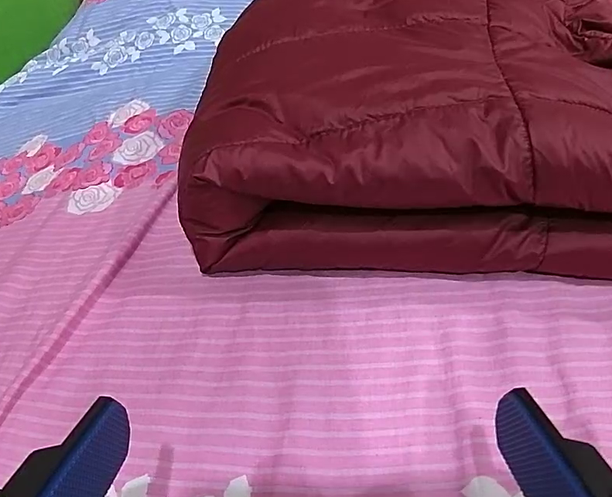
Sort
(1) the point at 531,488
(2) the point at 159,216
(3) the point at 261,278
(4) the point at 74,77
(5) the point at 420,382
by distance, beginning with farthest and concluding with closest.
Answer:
(4) the point at 74,77 → (2) the point at 159,216 → (3) the point at 261,278 → (5) the point at 420,382 → (1) the point at 531,488

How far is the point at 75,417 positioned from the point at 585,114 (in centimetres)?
23.9

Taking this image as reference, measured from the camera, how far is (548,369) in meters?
0.15

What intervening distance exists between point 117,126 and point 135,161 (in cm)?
7.1

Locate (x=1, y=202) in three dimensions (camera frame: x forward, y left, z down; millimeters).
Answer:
(314, 235, -37)

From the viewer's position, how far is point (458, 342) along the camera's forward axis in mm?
169

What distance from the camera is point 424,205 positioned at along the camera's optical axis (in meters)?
0.18

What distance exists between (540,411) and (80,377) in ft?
0.57

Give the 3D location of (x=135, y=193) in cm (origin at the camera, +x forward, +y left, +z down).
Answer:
(29.0, 10.9, -3.6)

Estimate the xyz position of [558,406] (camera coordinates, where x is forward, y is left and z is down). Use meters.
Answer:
(0.141, -0.087, 0.054)

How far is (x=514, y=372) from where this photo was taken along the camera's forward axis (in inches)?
6.11

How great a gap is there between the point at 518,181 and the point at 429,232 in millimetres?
41

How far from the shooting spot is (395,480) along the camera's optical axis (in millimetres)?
135

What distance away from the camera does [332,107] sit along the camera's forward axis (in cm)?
19.5

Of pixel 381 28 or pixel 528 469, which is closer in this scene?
pixel 528 469

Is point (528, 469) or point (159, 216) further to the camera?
point (159, 216)

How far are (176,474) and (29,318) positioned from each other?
0.400ft

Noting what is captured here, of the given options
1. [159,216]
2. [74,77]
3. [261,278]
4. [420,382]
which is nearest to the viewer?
[420,382]

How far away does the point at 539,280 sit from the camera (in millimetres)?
184

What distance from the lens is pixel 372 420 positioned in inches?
5.98

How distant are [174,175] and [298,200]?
5.35 inches

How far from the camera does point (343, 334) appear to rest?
18.2 cm

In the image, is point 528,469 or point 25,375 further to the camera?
point 25,375
